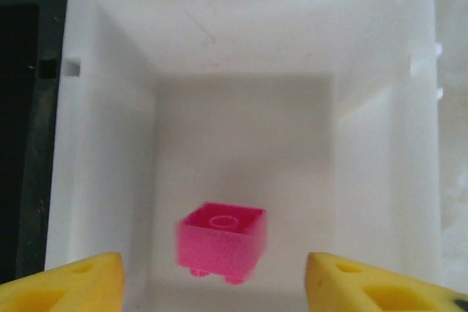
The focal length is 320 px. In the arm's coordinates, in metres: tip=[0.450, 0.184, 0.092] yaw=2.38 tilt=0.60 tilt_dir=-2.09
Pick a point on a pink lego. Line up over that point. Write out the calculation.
Pink lego: pixel (222, 238)
Going straight down, the gripper lands at: (231, 243)
Offset right in the image ≈ -0.004 m
Offset up in the image ≈ 0.003 m
Image right, in the arm's axes = (cos(yaw), sin(yaw)) = (cos(2.38), sin(2.38)) = (-0.724, 0.690)
Image up, in the arm's axes = (-sin(yaw), cos(yaw)) = (-0.690, -0.724)
Move = offset right * image right + offset up * image up = -0.004 * (-0.724, 0.690) + 0.003 * (-0.690, -0.724) = (0.001, -0.005) m
Target = tip + move = (0.450, 0.184) + (0.001, -0.005) = (0.451, 0.179) m
Length of the move = sqrt(0.001^2 + (-0.005)^2) = 0.005 m
Already lined up (within 0.02 m)? 0.005 < 0.02, so yes
